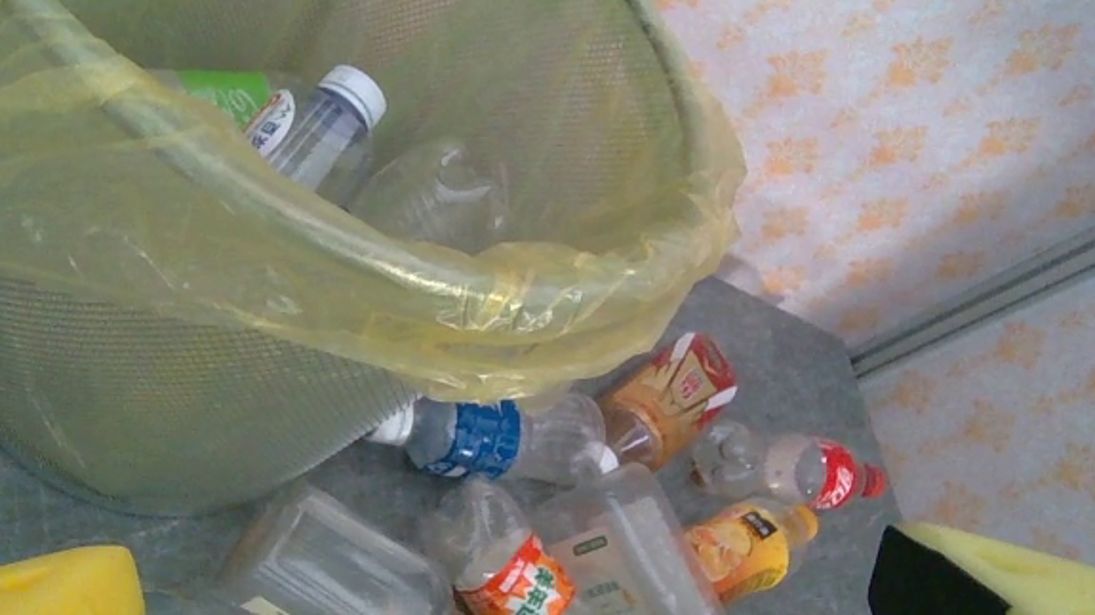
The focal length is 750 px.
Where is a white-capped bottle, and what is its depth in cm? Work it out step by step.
Position in the image: (555, 444)
Edge pixels: (397, 445), (604, 437)
Span in the image = sqrt((604 - 397)^2 + (445 - 437)^2) = 207 px
True span ≈ 13.9 cm
Distance from the camera = focal length * true span / span in the image = 750 * 13.9 / 207 = 50.4 cm
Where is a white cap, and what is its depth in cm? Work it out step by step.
Position in the image: (347, 82)
Edge pixels: (331, 71), (384, 114)
Span in the image = sqrt((384 - 331)^2 + (114 - 71)^2) = 68 px
True span ≈ 3.1 cm
Distance from the camera = focal length * true span / span in the image = 750 * 3.1 / 68 = 34.2 cm
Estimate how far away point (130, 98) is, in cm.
14.6
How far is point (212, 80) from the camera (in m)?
0.352
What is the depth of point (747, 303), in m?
0.826
